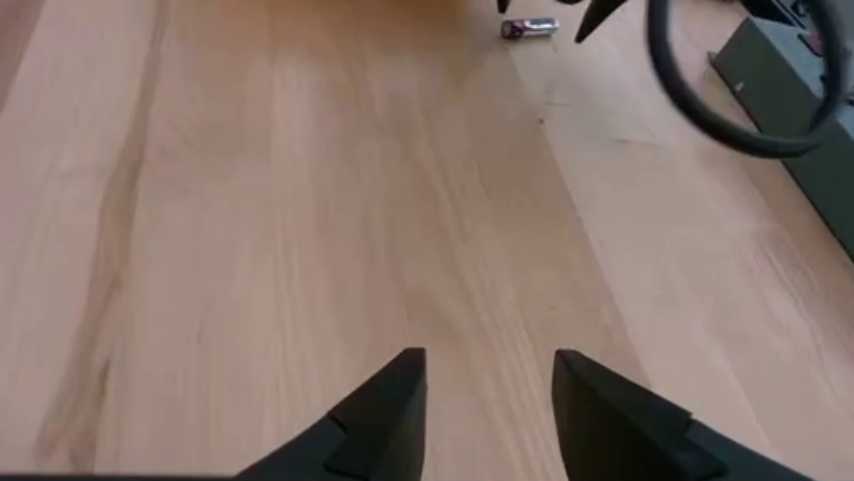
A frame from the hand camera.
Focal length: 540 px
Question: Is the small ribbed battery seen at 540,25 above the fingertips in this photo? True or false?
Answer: True.

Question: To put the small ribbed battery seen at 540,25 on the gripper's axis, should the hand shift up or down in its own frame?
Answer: It's up in the gripper's frame.

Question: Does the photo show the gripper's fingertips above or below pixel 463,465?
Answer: The gripper's fingertips appear above pixel 463,465 in the photo.

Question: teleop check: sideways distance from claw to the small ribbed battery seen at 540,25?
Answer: 53mm right, roughly.

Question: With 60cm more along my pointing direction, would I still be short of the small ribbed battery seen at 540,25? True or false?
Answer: false

